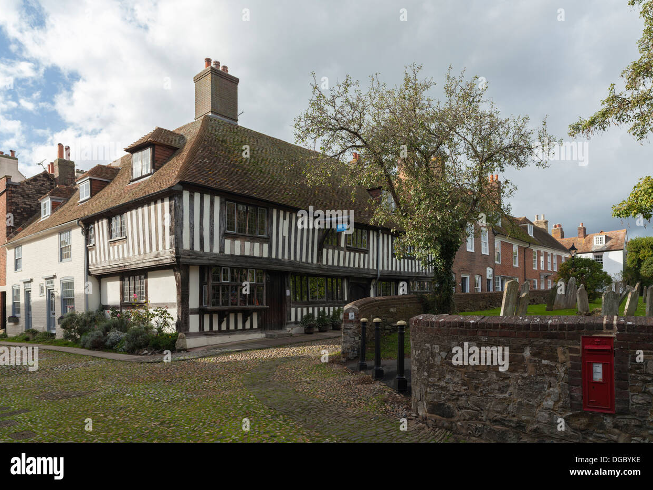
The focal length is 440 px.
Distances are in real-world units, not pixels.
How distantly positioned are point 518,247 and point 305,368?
105 feet

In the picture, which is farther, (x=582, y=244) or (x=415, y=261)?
(x=582, y=244)

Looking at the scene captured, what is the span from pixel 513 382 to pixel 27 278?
25.0m

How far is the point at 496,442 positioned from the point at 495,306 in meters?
18.1

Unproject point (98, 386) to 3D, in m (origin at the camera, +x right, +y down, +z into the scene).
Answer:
(-4.51, 2.80, 8.66)

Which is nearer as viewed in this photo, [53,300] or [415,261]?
[53,300]

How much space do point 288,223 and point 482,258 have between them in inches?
736

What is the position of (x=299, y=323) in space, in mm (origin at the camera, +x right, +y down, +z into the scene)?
(-1111, 3240, 18013)

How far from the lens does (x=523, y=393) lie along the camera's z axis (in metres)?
4.90

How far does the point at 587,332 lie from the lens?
4.58m

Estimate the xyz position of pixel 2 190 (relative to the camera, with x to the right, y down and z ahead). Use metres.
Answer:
(-18.67, -3.15, 25.16)

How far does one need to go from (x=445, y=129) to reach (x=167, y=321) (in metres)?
11.4

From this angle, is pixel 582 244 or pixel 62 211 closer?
pixel 62 211

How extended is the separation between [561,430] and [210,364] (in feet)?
27.9

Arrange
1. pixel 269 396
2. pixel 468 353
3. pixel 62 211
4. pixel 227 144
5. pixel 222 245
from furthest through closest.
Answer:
pixel 62 211
pixel 227 144
pixel 222 245
pixel 269 396
pixel 468 353

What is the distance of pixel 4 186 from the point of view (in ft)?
82.6

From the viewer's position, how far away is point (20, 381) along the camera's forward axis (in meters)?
9.49

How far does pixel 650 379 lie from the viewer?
4.30 m

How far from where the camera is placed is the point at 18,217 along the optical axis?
2540 cm

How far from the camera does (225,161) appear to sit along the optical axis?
16460 mm

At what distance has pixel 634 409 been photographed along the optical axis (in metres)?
4.35

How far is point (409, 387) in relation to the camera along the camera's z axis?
762cm

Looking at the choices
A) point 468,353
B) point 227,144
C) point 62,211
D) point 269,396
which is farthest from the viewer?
point 62,211
